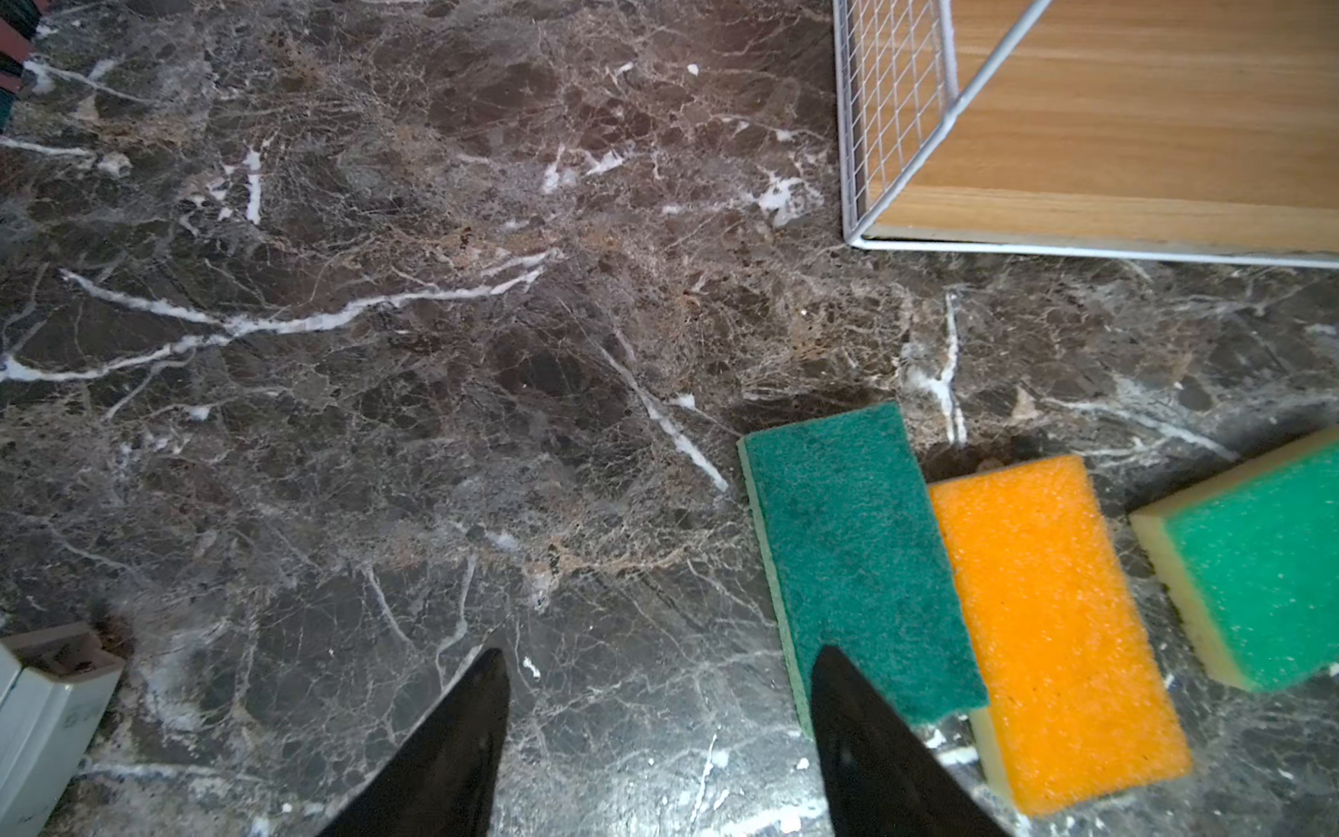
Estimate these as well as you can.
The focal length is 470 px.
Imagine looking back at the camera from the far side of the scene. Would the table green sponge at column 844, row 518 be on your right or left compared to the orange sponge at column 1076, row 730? right
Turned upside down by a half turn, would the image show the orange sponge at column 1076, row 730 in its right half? no
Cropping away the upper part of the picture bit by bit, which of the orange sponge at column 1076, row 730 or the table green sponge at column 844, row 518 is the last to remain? the orange sponge
